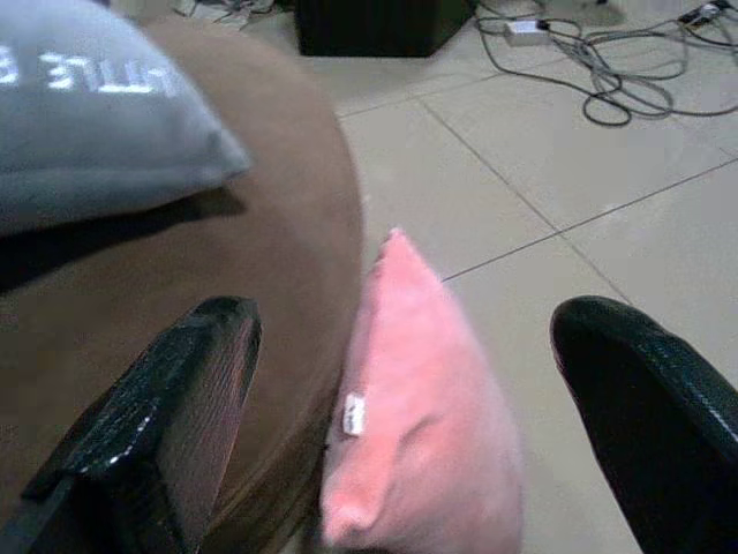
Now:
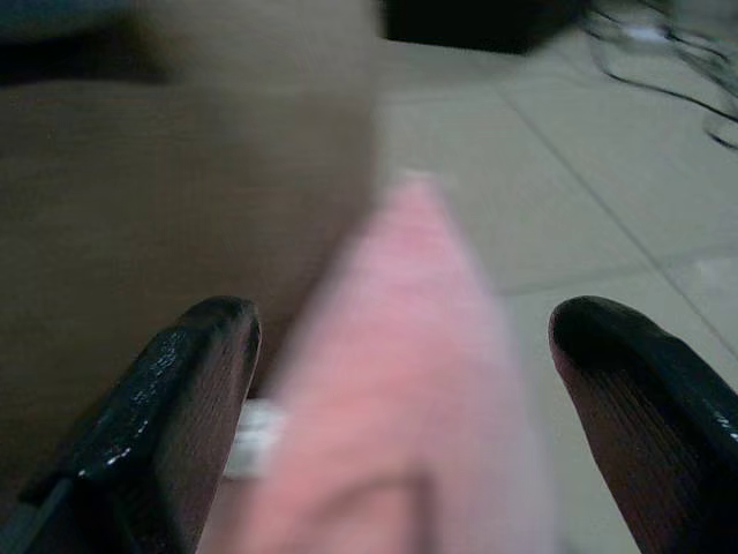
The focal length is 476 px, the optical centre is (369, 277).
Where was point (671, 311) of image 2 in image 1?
[573, 268]
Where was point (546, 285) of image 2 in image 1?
[480, 264]
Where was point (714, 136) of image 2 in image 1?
[589, 116]
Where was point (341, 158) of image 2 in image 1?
[350, 232]
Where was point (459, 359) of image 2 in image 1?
[447, 346]
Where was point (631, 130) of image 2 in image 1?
[526, 119]
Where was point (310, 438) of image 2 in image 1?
[385, 406]
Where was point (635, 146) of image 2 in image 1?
[531, 132]
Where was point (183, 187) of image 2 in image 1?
[280, 281]
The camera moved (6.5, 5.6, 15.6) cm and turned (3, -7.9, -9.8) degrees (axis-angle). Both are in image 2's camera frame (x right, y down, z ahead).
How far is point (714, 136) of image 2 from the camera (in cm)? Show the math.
In image 1: (589, 116)
Lens distortion: small
Without the rotation = (589, 116) rotated by (-3, 7.9, 9.8) degrees = (695, 179)
Parallax in y = 179 - 136 = 43 px
Pixels from centre = 179 - 277 = -98 px
Depth = (focal length * move down - pixels from centre * move ahead) / parallax = (476 * 5.6 - (-98) * 15.6) / 43 = (2665.6 - (-1528.8)) / 43 = 4194.4 / 43 = 97.5 cm
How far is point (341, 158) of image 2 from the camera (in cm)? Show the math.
In image 1: (350, 232)
Lens distortion: small
Without the rotation = (350, 232) rotated by (-3, 7.9, 9.8) degrees = (421, 260)
Parallax in y = 260 - 158 = 102 px
Pixels from centre = 260 - 277 = -17 px
Depth = (focal length * move down - pixels from centre * move ahead) / parallax = (476 * 5.6 - (-17) * 15.6) / 102 = (2665.6 - (-265.2)) / 102 = 2930.8 / 102 = 28.7 cm
